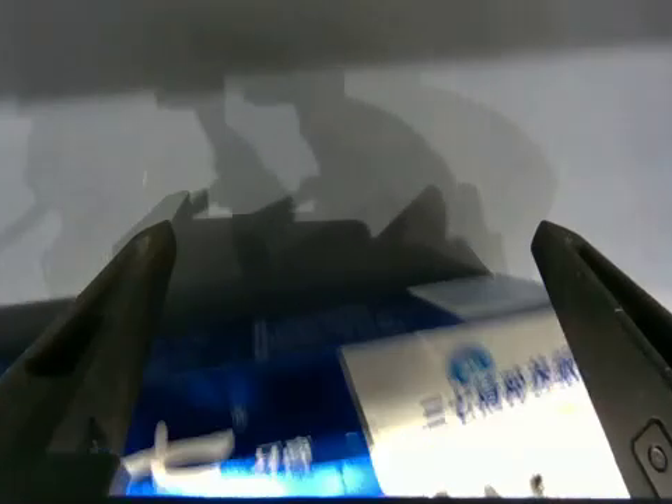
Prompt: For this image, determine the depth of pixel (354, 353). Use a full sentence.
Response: The camera is separated from pixel (354, 353) by 0.118m.

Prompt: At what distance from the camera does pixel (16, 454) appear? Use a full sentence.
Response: The camera depth at pixel (16, 454) is 0.062m.

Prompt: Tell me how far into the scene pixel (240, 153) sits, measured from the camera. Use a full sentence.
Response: Pixel (240, 153) lies at roughly 0.158m from the camera.

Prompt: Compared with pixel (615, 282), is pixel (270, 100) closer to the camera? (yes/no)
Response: no

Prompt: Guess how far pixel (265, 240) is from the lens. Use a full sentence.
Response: Pixel (265, 240) lies at roughly 0.158m from the camera.

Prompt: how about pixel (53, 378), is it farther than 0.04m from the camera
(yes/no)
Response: yes

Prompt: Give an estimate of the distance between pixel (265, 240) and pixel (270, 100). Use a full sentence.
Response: The direct distance between pixel (265, 240) and pixel (270, 100) works out to 0.049m.

